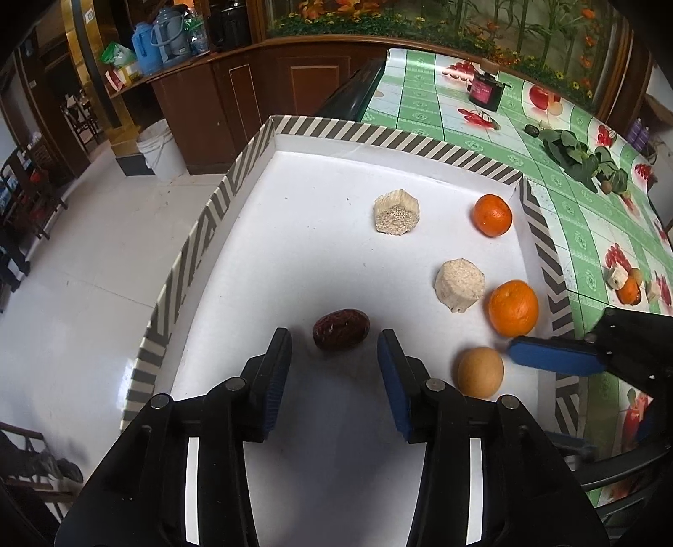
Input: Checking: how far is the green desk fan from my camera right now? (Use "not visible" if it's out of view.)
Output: not visible
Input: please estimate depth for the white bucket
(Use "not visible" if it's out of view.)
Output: 46.3 in
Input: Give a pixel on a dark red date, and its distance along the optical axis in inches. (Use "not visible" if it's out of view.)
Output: column 341, row 329, 4.8 in
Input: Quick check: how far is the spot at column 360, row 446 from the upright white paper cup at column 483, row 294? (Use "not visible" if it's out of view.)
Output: not visible
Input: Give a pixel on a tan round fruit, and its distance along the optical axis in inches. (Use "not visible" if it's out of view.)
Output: column 480, row 372, 4.2 in
